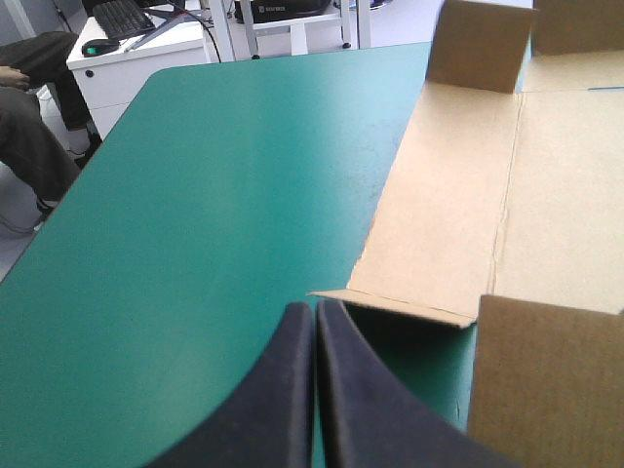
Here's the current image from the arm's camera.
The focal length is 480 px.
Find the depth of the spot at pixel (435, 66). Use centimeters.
45.4 cm
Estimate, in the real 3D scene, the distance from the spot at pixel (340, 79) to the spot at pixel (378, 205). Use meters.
0.276 m
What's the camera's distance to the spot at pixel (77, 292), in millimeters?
369 mm
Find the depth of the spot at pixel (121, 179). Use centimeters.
48.6 cm
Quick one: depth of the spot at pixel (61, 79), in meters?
1.556 m
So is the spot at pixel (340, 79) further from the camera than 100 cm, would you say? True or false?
false
